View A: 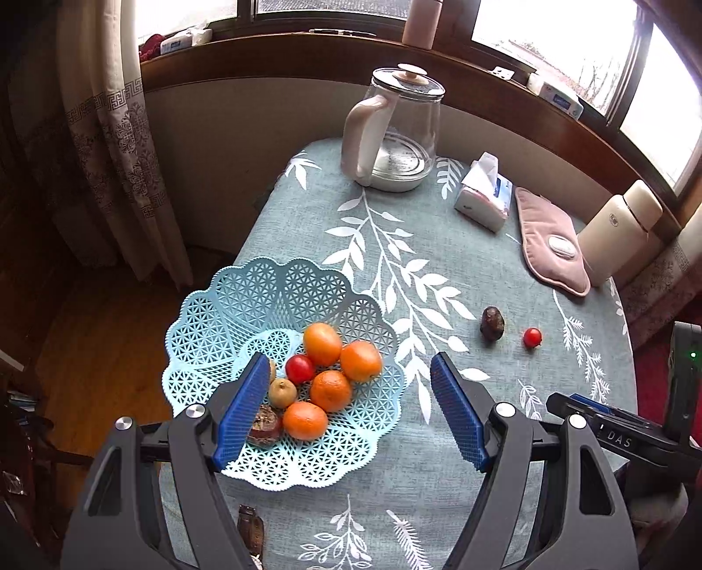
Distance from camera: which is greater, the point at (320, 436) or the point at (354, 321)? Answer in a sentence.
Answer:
Given the point at (320, 436) and the point at (354, 321), the farther one from the lens is the point at (354, 321).
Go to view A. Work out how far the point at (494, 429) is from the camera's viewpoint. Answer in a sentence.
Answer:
The point at (494, 429) appears at a camera distance of 69 mm.
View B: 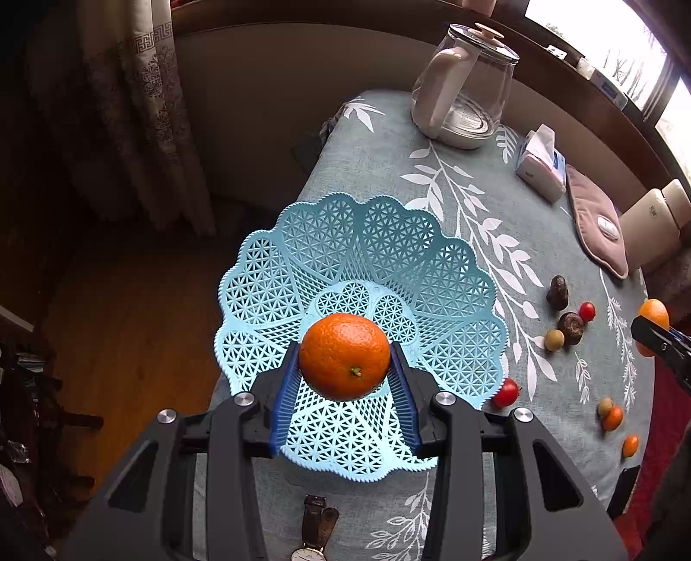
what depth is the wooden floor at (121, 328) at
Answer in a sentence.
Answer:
The depth at the wooden floor at (121, 328) is 836 mm.
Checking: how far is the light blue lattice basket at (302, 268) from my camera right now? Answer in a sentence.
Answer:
The light blue lattice basket at (302, 268) appears at a camera distance of 217 mm.
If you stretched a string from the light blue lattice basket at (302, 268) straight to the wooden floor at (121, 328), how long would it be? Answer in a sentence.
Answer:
In the real scene, the light blue lattice basket at (302, 268) and the wooden floor at (121, 328) are separated by 1128 mm, point to point.
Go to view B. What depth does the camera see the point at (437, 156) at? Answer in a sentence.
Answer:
Along the camera's viewing axis, the point at (437, 156) is 332 mm out.
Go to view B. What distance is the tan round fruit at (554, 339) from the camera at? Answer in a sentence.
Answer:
The tan round fruit at (554, 339) is at a depth of 226 mm.
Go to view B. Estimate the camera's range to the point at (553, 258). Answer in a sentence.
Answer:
As far as I can tell, the point at (553, 258) is 288 mm from the camera.
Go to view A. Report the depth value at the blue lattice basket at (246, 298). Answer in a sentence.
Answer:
In camera coordinates, the blue lattice basket at (246, 298) has a depth of 265 mm.
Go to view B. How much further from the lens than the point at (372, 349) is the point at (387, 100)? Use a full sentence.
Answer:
The depth of the point at (387, 100) minus the depth of the point at (372, 349) comes out to 288 mm.
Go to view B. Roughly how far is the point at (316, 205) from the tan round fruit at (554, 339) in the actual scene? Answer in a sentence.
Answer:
The distance from the point at (316, 205) to the tan round fruit at (554, 339) is 291 mm.
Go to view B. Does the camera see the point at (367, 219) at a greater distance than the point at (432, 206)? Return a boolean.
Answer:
False
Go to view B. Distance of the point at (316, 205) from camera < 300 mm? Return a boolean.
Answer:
True
